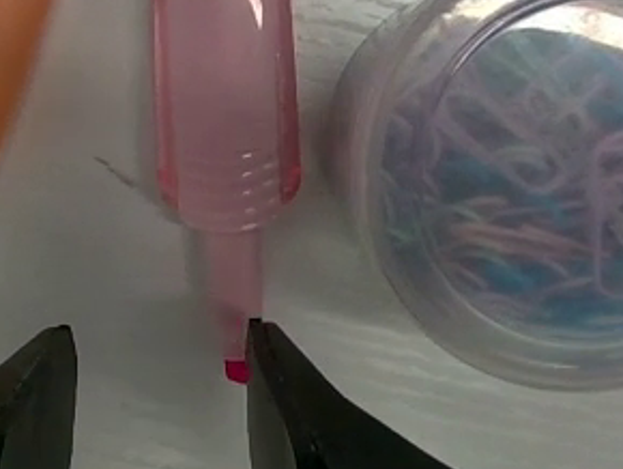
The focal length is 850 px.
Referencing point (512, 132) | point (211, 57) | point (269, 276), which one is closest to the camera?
point (512, 132)

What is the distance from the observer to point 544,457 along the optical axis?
18.0cm

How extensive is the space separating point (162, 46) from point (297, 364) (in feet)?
0.21

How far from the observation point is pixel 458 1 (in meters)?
0.11

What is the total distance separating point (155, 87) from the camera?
0.16 meters

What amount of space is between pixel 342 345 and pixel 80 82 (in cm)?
7.3

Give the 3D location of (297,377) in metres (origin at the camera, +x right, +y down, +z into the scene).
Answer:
(-0.002, 0.019, 0.116)

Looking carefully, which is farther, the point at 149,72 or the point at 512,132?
the point at 149,72

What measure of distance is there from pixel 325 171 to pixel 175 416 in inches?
2.28

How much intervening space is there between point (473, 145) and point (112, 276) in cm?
8.1

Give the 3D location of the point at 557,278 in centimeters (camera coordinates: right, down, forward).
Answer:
(3.3, 0.6, 12.0)

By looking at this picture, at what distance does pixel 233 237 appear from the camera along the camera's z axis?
160mm

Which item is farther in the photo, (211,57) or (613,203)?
(211,57)

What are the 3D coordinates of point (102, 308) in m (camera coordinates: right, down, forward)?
(-0.042, 0.015, 0.166)

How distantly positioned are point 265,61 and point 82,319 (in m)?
0.06

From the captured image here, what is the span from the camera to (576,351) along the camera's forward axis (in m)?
0.12

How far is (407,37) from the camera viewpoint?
11.3 cm

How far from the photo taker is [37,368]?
0.11m

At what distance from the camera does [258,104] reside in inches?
5.99

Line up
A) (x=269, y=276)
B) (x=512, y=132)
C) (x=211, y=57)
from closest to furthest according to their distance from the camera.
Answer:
(x=512, y=132)
(x=211, y=57)
(x=269, y=276)

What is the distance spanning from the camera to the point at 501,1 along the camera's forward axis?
112mm

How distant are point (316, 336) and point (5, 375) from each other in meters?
0.07

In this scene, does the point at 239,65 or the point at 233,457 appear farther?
the point at 233,457
